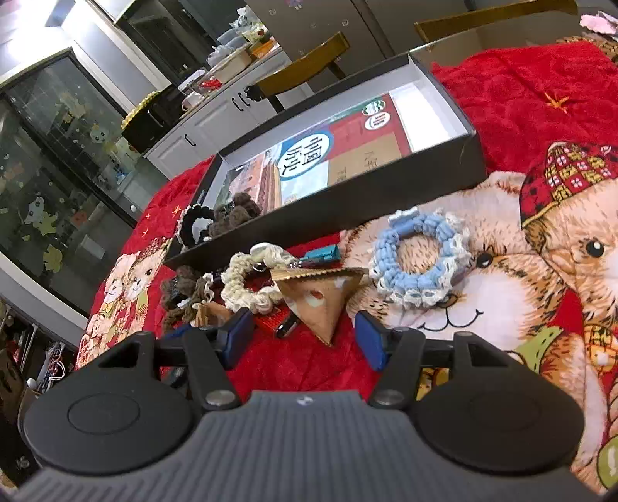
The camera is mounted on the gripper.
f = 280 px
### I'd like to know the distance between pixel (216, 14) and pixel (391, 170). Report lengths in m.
2.252

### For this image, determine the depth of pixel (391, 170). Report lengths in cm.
17.6

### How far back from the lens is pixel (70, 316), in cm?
114.2

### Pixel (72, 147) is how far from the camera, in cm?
146.0

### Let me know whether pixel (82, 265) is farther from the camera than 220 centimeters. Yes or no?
No

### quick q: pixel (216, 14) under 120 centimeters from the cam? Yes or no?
No

